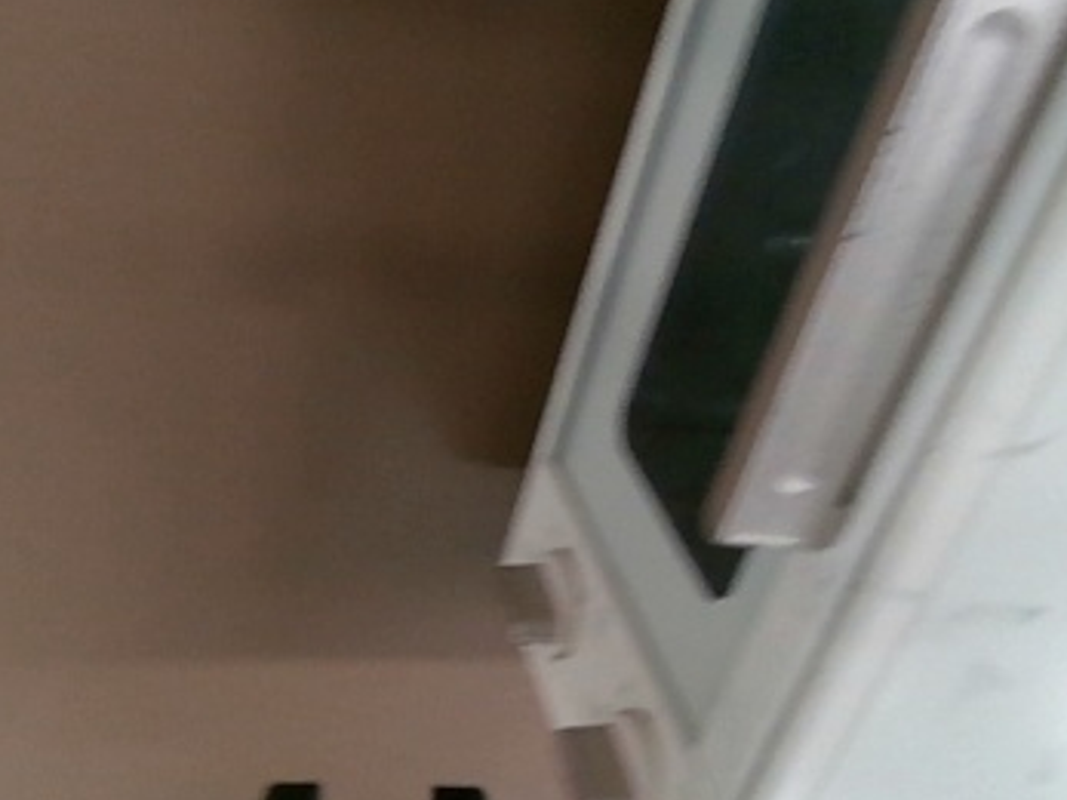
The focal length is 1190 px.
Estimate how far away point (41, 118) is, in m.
0.351
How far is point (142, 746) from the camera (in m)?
0.507
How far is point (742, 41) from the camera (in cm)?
32.2
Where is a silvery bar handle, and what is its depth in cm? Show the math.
Location: (902, 207)
Edge pixels: (834, 194), (971, 251)
Apparent size = sqrt((971 - 834)^2 + (251 - 194)^2) = 148 px
Physical size ≈ 2.8 cm
Distance = focal length * physical size / apparent size = 1190 * 2.8 / 148 = 22.5 cm
